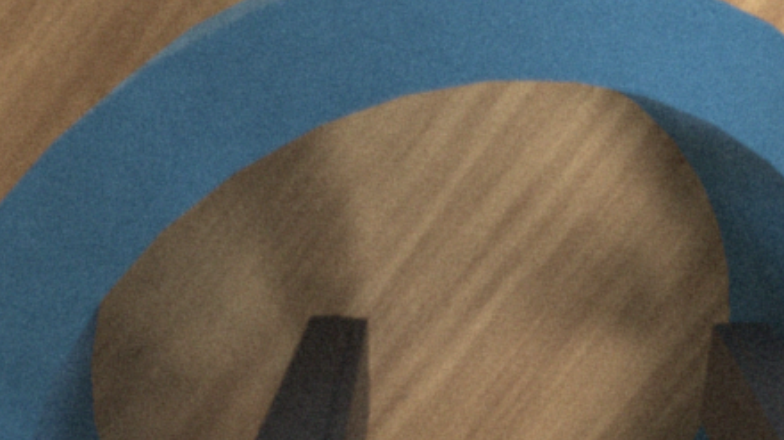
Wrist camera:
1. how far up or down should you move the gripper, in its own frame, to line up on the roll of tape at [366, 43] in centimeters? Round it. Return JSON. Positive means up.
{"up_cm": 4}
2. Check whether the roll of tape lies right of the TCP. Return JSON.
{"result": false}
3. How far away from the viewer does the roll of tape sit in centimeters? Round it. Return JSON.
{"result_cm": 5}
